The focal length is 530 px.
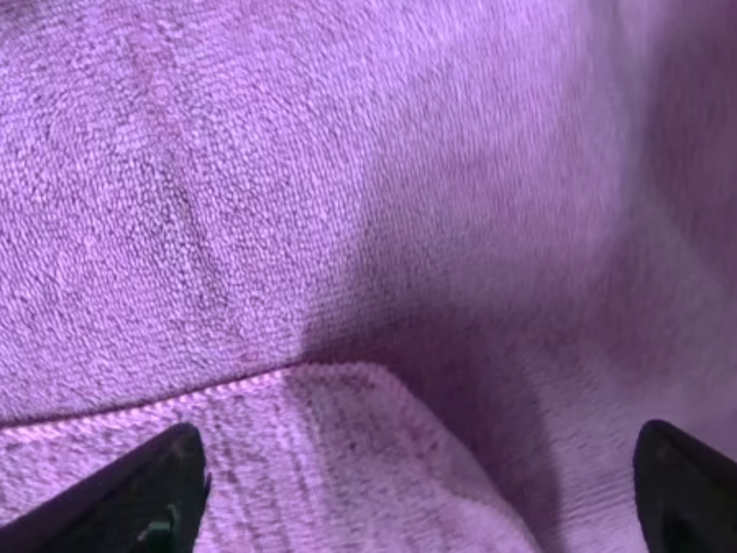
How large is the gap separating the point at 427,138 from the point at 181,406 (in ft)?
0.29

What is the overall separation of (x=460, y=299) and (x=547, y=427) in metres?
0.04

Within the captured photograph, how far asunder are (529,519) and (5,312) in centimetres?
14.2

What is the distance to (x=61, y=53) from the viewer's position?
0.12 meters

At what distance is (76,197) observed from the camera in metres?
0.12

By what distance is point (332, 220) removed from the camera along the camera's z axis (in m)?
0.13

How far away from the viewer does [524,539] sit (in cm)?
14.8

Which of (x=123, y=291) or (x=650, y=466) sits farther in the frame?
(x=123, y=291)

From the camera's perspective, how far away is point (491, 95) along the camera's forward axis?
122 millimetres

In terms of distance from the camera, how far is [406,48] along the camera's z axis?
0.12 meters

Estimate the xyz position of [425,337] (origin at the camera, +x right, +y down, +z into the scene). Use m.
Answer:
(0.015, 0.015, 0.134)

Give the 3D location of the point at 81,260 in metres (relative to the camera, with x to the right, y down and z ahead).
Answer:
(-0.064, -0.004, 0.125)

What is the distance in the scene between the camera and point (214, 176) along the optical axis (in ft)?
0.40

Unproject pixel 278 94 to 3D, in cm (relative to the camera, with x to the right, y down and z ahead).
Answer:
(-2.0, -4.1, 12.0)

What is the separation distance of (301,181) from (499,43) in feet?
0.18

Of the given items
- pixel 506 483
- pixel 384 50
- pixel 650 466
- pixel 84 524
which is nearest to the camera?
pixel 84 524

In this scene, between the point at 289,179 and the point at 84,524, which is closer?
the point at 84,524

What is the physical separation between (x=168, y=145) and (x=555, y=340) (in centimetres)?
10.5

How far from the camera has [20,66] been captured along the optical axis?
0.383ft

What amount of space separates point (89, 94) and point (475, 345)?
0.346ft

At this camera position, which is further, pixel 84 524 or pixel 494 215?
pixel 494 215

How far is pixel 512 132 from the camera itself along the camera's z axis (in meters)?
0.12

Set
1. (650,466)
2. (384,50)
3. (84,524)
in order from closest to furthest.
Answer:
1. (84,524)
2. (650,466)
3. (384,50)
